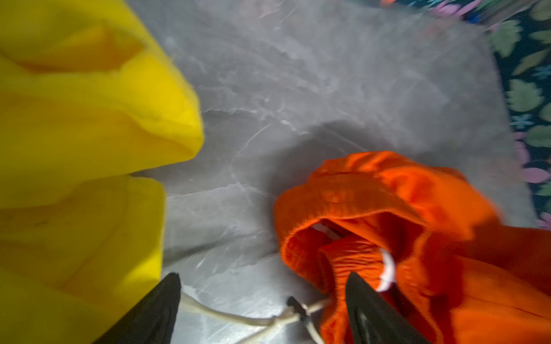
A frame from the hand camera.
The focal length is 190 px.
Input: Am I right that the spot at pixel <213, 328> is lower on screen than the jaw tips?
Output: Yes.
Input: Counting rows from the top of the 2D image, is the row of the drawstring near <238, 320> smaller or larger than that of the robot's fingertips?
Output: Larger.
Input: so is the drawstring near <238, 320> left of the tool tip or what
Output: Yes
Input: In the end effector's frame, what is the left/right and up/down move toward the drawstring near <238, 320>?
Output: 24 mm to the left, 120 mm down.
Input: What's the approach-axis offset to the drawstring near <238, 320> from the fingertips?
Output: Approximately 49 mm.
